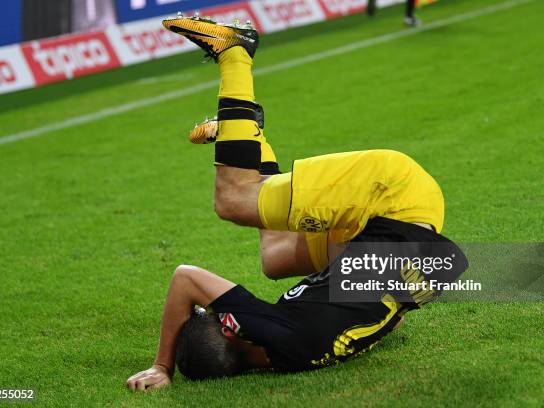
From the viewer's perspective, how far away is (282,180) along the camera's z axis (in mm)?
4953

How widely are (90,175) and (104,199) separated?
96cm

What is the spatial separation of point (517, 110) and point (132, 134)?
4.20 m

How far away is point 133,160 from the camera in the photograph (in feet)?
33.7

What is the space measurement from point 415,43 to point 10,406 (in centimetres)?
1091

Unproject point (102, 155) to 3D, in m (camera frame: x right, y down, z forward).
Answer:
(-1.76, -0.50, 10.61)

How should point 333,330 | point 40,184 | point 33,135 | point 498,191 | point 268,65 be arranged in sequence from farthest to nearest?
point 268,65 → point 33,135 → point 40,184 → point 498,191 → point 333,330

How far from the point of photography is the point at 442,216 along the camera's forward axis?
498 cm

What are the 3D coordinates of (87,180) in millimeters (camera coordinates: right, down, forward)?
(-1745, -222, 9675)

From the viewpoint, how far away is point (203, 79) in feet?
46.4

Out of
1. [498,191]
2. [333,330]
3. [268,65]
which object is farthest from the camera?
[268,65]

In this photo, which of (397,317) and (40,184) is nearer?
(397,317)

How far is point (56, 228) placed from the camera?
26.8ft

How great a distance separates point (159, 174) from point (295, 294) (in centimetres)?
482

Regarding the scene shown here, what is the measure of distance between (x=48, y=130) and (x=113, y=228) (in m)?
4.40

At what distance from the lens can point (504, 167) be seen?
8.52 metres

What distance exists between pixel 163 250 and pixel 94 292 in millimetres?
913

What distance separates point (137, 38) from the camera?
15.8m

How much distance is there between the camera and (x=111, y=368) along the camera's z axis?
5.25m

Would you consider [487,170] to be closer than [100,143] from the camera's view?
Yes

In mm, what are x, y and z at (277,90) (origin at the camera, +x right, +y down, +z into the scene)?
(69, -1432, 12906)

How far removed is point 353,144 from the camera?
9952 millimetres

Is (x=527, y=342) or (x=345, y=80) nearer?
(x=527, y=342)
